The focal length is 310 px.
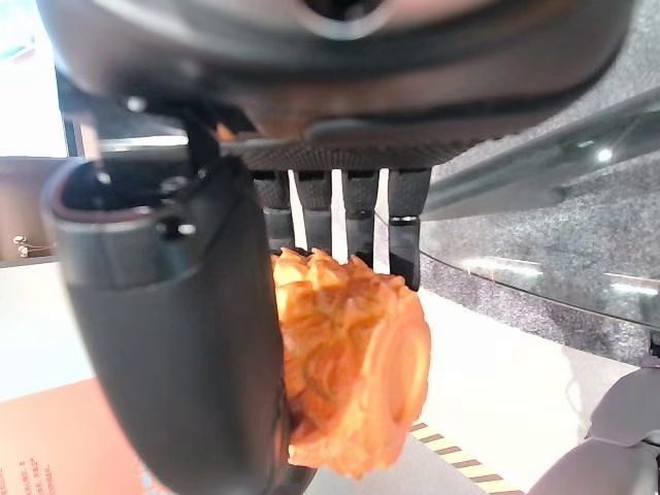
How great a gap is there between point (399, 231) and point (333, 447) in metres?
0.08

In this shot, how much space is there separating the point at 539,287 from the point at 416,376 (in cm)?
61.2

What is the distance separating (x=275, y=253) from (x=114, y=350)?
0.10 m

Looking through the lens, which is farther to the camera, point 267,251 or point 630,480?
point 630,480

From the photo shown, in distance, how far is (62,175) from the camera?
49 millimetres

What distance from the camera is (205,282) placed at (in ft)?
0.17

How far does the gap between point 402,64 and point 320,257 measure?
88mm

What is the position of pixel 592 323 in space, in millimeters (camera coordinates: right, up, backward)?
(457, -115, -533)

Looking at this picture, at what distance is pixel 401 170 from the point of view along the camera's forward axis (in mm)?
109

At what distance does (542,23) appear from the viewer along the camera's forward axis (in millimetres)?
41

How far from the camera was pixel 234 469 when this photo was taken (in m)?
0.07

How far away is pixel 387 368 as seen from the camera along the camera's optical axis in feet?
0.33

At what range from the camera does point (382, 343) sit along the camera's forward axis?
3.96 inches

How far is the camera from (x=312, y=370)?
0.324ft

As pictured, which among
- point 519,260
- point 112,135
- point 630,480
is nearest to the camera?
point 112,135

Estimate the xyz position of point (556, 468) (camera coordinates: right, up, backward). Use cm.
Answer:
(18.8, -17.4, -25.2)

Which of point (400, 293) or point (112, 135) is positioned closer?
point (112, 135)

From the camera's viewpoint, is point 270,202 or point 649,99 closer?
point 270,202

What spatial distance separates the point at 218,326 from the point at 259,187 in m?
0.09

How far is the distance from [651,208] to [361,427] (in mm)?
583

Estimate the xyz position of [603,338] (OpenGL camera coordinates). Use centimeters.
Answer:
(46.8, -13.9, -52.2)

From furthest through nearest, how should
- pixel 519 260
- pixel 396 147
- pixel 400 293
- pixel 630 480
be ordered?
pixel 519 260, pixel 630 480, pixel 400 293, pixel 396 147

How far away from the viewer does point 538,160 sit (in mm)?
296
